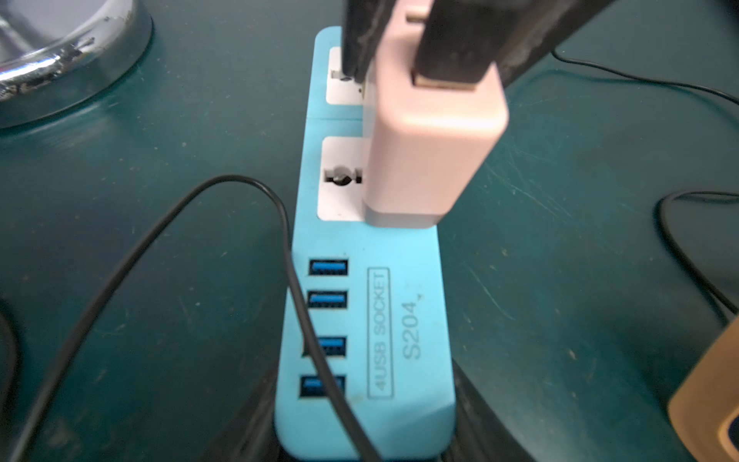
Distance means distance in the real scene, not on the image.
From the spot at pixel <102, 215> to the spot at pixel <642, 41> it is 373 millimeters.
From the spot at pixel <614, 301> to the spot at pixel <642, 228> it is 46 millimeters.
From the spot at pixel <550, 294> to the spot at pixel <606, 141> it is 109 millimeters.
With the spot at pixel <614, 301> set to zero depth, the spot at pixel <642, 41> sits at 93 millimeters.
Comparing the spot at pixel <606, 141> with the spot at pixel <102, 215>, the object at greater depth is the spot at pixel <606, 141>.
The spot at pixel <636, 292> sits 115 millimeters from the camera.
The distance between the camera and the spot at pixel <642, 228> comes out to 130 millimeters.
